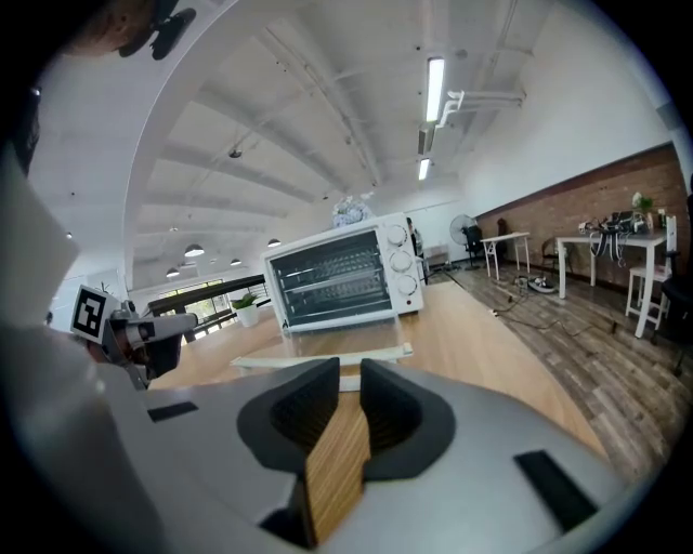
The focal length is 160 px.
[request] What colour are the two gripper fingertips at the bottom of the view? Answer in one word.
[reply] Black
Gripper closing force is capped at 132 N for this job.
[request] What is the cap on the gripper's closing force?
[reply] 132 N
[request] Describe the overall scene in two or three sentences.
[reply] A gripper with two fingers points across a light wooden table towards a small white countertop oven with a glass door. Behind it is a large room with a white ceiling, hanging lamps, and a partly brick wall. On the right, white tables, chairs and a standing fan stand on a wood-look floor.
[request] I need to know if the surface at (x=273, y=197) is closer than 2000 millimetres to the camera. Yes or no?
[reply] no
[request] How much distance separates the camera from the oven located at (x=341, y=272)? Use a full sentence.
[reply] Measured from the camera, the oven located at (x=341, y=272) is 454 millimetres away.
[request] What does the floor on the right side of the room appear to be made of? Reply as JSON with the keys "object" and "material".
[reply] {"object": "floor", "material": "wood planks"}
